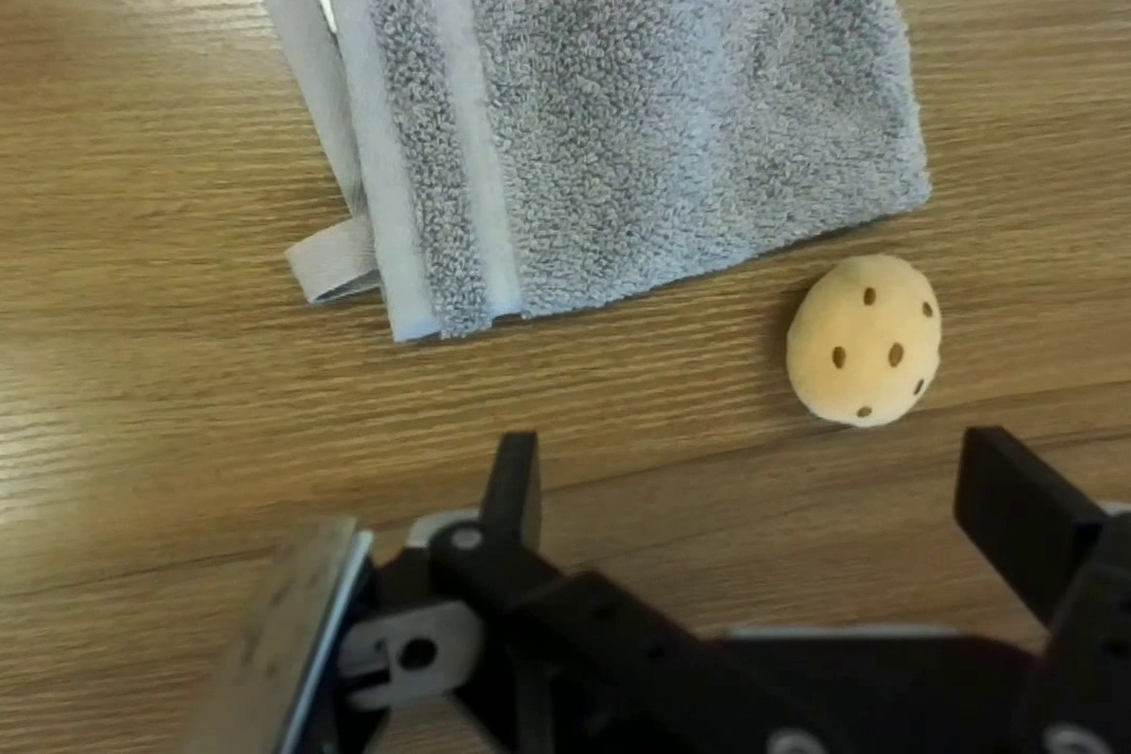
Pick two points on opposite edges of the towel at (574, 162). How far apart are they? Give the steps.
Actual size ≈ 17.1 cm
Edges: (359, 166), (924, 156)
Size in the image = √((924 - 359)² + (166 - 156)²) = 565 px
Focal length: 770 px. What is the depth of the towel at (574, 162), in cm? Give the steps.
Depth = focal length · actual size / size in the image = 770 · 17.1 / 565 = 23.3 cm
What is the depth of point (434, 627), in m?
0.112
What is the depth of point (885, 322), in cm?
23.8
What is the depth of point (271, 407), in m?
0.251
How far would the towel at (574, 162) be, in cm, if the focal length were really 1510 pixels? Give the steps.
Depth = focal length · actual size / size in the image = 1510 · 17.1 / 565 = 45.7 cm
